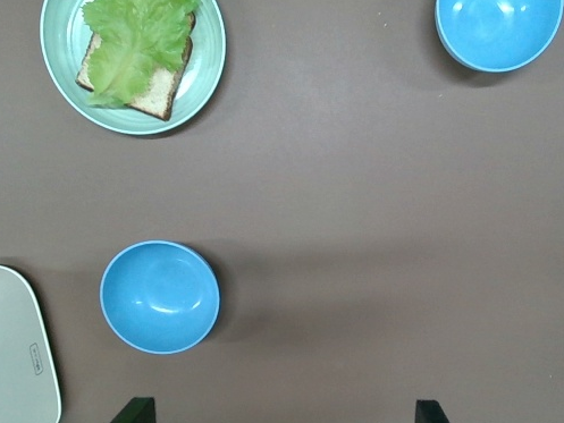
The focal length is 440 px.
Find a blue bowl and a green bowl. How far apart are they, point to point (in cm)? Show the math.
Blue bowl: pixel (497, 11), depth ≈ 49.4 cm
Green bowl: pixel (66, 34), depth ≈ 48.7 cm
Gap across the image ≈ 48.5 cm
Depth gap = 49.4 - 48.7 = 0.7 cm
Distance = √(gap across the image² + depth gap²) = √(48.5² + 0.7²) = 48.5 cm
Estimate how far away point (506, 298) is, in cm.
56.4
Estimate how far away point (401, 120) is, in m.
0.521
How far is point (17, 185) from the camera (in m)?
0.525
